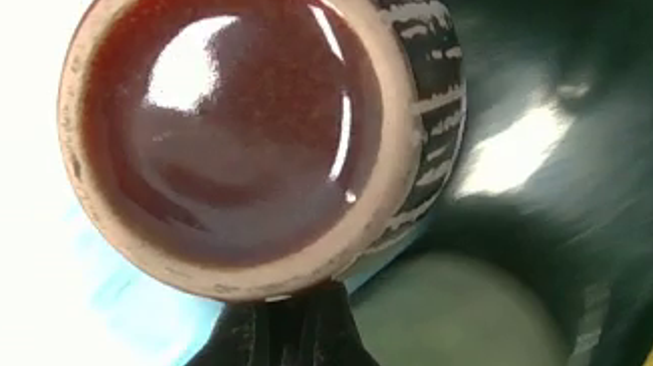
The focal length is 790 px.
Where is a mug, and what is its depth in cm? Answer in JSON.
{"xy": [264, 99], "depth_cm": 10.4}
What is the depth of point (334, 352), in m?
0.104
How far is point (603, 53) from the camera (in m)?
0.239
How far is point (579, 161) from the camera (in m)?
0.252
